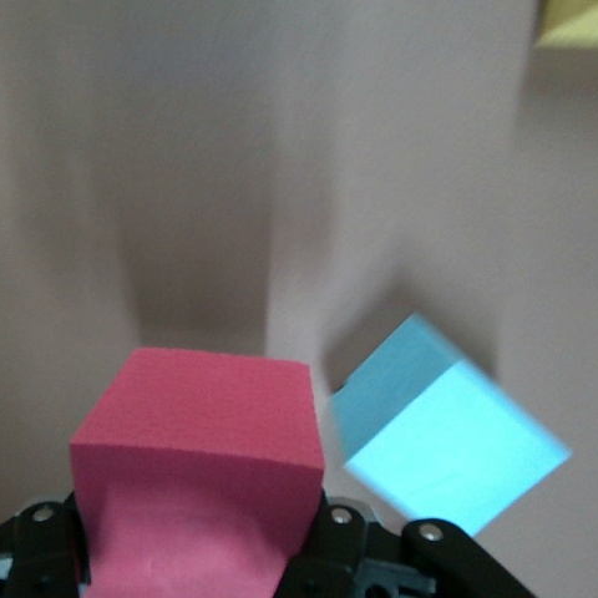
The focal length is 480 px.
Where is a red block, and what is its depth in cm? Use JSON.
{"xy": [197, 455], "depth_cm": 10.7}
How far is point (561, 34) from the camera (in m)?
0.192
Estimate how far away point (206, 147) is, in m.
0.218
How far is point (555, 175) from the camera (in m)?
0.211
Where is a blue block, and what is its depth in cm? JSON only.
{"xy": [437, 441], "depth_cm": 18.5}
